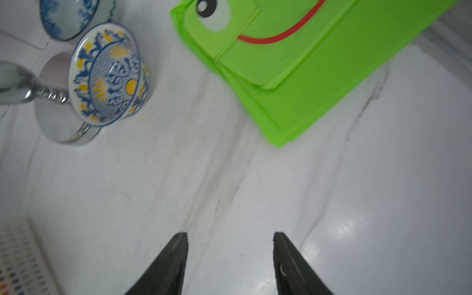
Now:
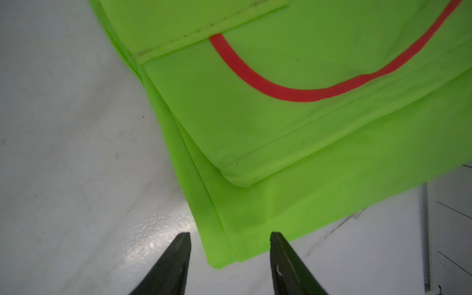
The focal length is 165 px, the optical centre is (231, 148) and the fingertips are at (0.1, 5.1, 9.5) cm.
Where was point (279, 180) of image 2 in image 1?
[293, 80]
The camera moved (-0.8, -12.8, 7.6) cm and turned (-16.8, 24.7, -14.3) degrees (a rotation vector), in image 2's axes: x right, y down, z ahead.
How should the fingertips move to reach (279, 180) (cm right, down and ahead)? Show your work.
Same point in image 1: (293, 80)
Lens distortion: small, but non-square pixels can throw off triangulation
Depth: about 10.5 cm
Right of the camera = (x - centre x) * depth / focal length = (279 - 231) * 10.5 / 165 = 3.1 cm
Down from the camera = (y - centre y) * depth / focal length = (180 - 148) * 10.5 / 165 = 2.0 cm
Offset = (right, down, depth) - fingertips = (3.1, 2.0, 10.5) - (0.1, 5.1, 9.5) = (3.0, -3.1, 1.0) cm
Would the fingertips close on that exact spot? no
